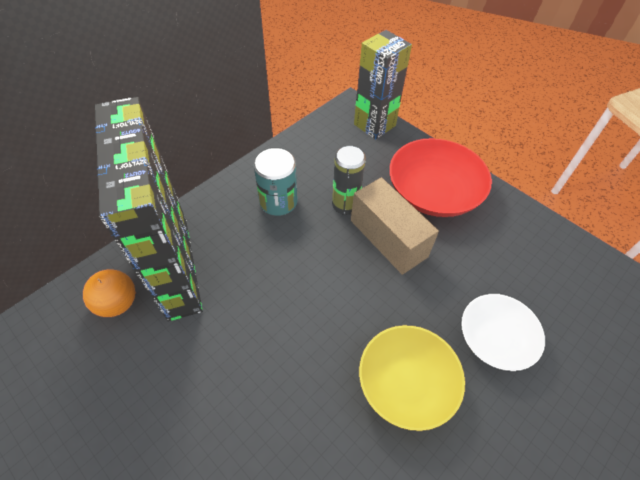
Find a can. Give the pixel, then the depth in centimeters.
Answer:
[347, 178], 76.2 centimeters

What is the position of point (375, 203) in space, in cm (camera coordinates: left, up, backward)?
(-9.6, 6.3, -76.1)

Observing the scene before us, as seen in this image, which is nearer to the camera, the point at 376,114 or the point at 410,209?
the point at 410,209

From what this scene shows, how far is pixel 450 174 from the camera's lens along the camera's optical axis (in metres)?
0.903

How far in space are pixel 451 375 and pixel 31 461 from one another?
59.9 cm

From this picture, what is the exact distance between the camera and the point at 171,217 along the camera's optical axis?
2.087 ft

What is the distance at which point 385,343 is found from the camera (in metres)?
0.682

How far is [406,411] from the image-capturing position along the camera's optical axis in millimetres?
640

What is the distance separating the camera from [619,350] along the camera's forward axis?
2.308ft

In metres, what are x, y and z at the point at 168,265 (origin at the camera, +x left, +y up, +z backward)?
(0.206, -0.035, -0.599)

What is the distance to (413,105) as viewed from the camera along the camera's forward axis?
217.3 centimetres

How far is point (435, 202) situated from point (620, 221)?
134.6 cm

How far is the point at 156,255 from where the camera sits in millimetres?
574

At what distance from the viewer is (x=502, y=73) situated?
7.647ft

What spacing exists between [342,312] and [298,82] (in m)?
1.795

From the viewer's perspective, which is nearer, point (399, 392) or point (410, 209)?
point (399, 392)

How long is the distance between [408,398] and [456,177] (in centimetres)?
46.0

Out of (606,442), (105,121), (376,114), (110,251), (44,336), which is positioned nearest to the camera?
(105,121)
